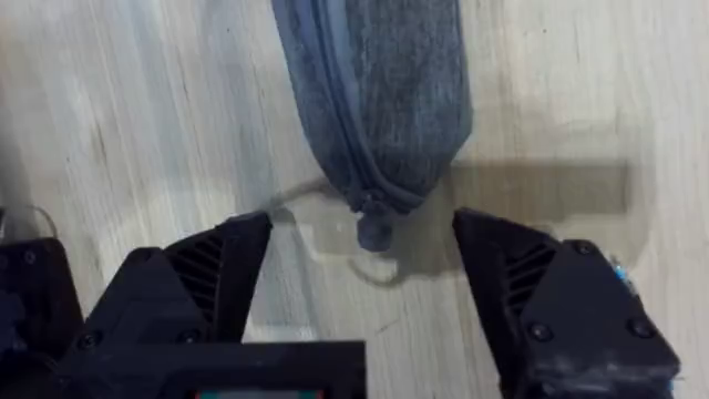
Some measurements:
Operator: How much more distant from the viewpoint is the point at (89,263) than the bag near (382,89)?
Robot: roughly 0.121 meters
Operator: Does the point at (582,198) fall at a range of less than 0.11 meters from the camera?
Robot: no
Operator: How far away does the point at (507,37) sit from the point where this was shot?
Robot: roughly 0.207 meters
Operator: Is the point at (461,358) less than 0.098 meters out from the lens?
Robot: no
Operator: Camera-to-point at (90,47) range?
Robot: roughly 0.239 meters
